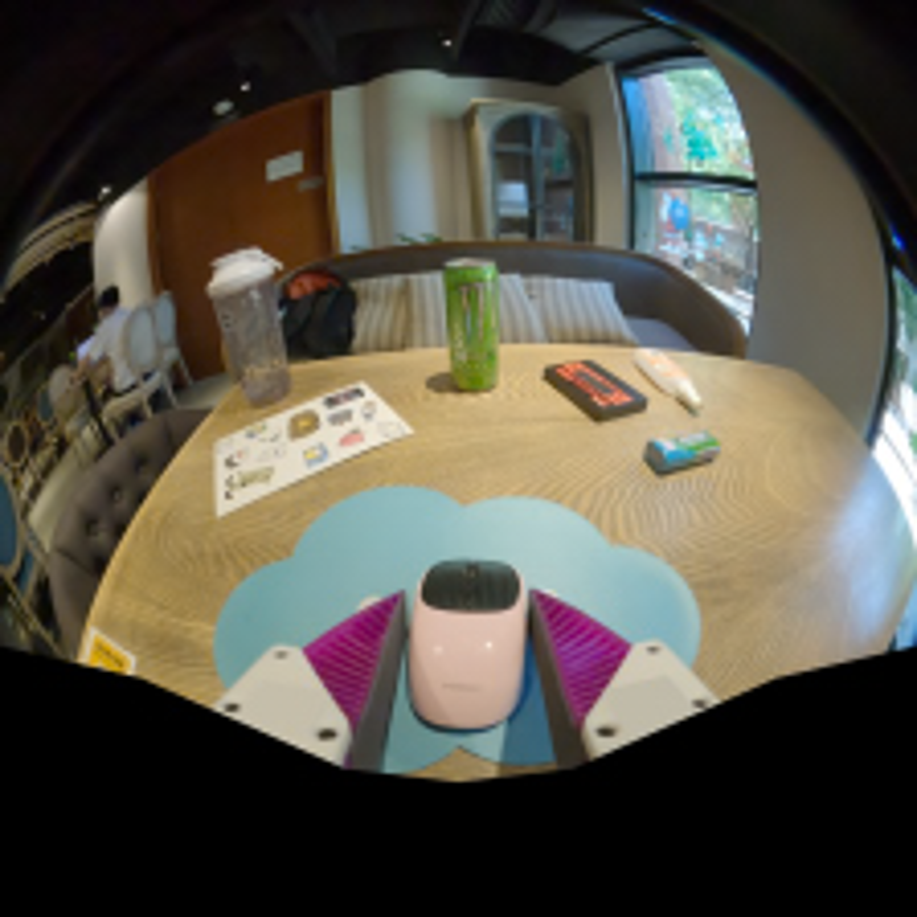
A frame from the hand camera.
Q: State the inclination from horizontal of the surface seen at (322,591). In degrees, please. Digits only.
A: 1
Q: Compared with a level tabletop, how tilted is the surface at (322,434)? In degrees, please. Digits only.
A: 0
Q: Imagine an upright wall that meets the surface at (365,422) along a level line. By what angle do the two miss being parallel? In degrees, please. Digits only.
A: 90
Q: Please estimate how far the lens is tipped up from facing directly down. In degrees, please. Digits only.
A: 52
